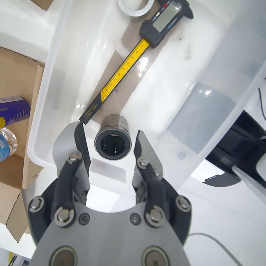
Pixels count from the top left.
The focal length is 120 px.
depth to the yellow-and-black digital caliper at column 138, row 58 = 18 cm
depth at point column 178, row 241 = 5 cm
point column 114, row 247 camera range = 5 cm
point column 198, row 80 z-depth = 21 cm
